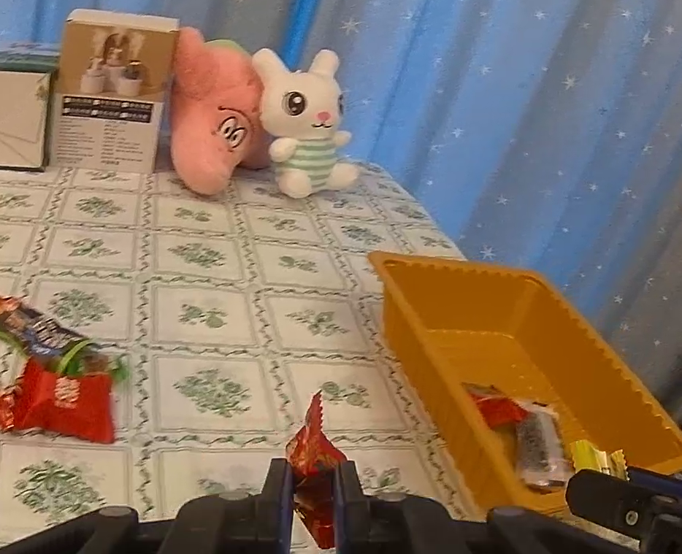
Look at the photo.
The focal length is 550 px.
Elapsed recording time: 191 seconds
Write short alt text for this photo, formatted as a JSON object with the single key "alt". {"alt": "A gripper holds a red wrapped item over a patterned tablecloth, with plush toys and an orange bin nearby."}
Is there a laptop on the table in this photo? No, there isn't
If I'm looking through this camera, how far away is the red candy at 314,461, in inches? About 6 inches
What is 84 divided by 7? It's 12
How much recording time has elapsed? The elapsed recording time is 191 seconds.
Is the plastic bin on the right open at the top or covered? The bin is open at the top.
